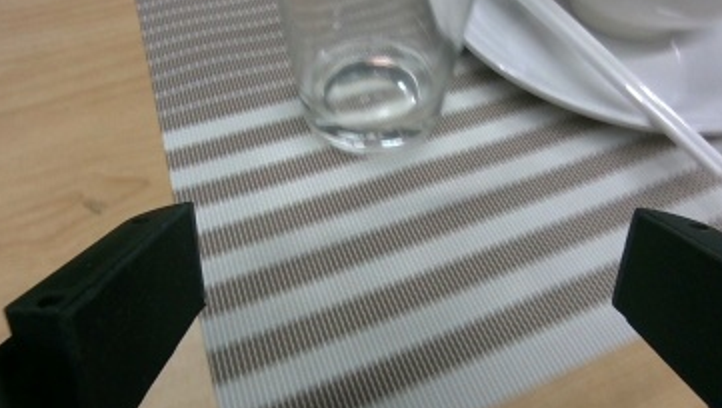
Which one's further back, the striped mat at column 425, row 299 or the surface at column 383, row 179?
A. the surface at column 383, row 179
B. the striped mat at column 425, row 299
A.
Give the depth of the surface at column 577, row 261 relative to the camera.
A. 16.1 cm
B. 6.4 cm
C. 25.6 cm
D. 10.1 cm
A.
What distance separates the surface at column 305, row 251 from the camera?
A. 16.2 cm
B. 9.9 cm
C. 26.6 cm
A.
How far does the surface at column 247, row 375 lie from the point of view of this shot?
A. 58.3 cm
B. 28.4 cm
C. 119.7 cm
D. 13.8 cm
D.
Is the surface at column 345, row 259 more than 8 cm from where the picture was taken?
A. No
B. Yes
B.
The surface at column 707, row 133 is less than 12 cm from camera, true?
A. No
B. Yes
A.
